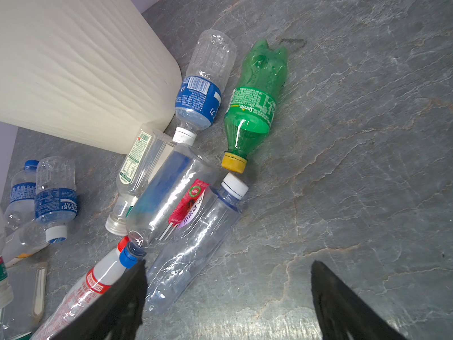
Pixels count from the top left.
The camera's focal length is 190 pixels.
Lining the jaws up with the green plastic bottle seen at (252, 105) requires a translation of 3.1 cm to the right and 4.4 cm up.
With respect to the fingers, the blue-labelled bottle seen at (56, 203) is located on the left.
The left/right gap between the gripper fingers and the yellow cap measures 0.9 cm to the right.
Measured from the fingertips, the red-and-white bottle seen at (94, 284) is 29.2 cm away.
